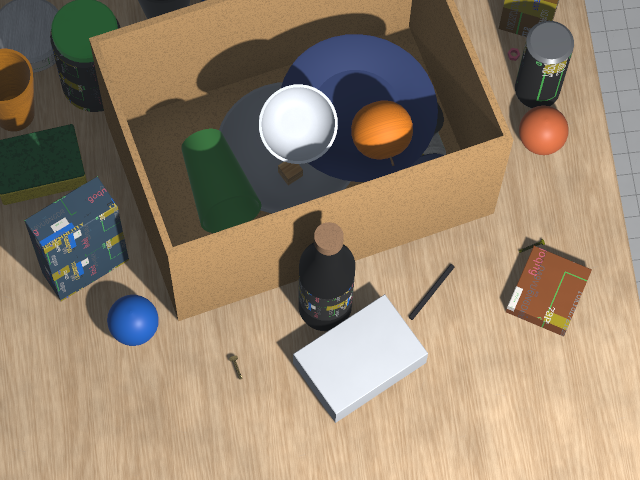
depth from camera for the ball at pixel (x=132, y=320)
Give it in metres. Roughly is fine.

2.3 metres

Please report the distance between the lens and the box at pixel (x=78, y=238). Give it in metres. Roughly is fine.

2.2 metres

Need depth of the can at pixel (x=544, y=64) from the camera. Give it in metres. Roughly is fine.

2.3 metres

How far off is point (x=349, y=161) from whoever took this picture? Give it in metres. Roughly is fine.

2.3 metres

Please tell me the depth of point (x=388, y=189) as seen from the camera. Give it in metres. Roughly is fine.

2.2 metres

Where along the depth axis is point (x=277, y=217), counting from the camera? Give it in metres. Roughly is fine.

2.1 metres

